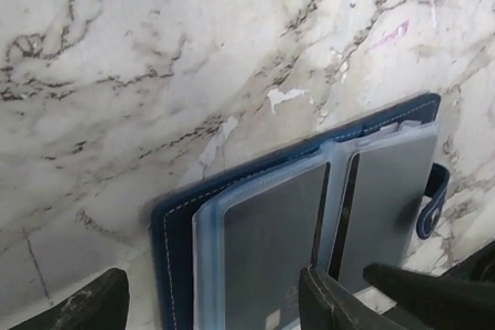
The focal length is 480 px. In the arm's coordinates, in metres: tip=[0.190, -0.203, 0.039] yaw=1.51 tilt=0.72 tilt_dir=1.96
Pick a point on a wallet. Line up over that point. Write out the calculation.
Wallet: at (314, 206)
Spot straight below the gripper: (171, 240)
Error right in the picture ≈ 0.062 m
Error up in the picture ≈ -0.006 m (measured parallel to the ground, though from here the point appears above the landing spot)
Picture right, in the arm's axes = (cos(yaw), sin(yaw)) = (cos(1.51), sin(1.51)) = (0.061, 0.998)
Picture up, in the arm's axes = (-sin(yaw), cos(yaw)) = (-0.998, 0.061)
Move = error right · picture right + error up · picture up = 0.062 · (0.061, 0.998) + (-0.006) · (-0.998, 0.061) = (0.010, 0.062) m
Target = tip + move = (0.190, -0.203) + (0.010, 0.062) = (0.200, -0.141) m
Length of the move = √(0.010² + 0.062²) = 0.063 m
Already lined up (within 0.02 m)? 0.063 ≥ 0.02, so no
